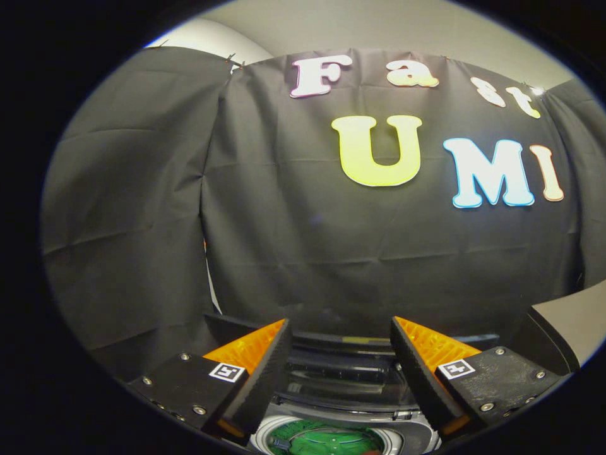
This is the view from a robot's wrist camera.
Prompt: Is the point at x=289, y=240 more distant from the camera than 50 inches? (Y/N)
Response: N

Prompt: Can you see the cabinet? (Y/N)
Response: N

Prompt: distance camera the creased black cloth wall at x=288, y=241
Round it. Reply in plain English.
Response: Roughly 27 inches.

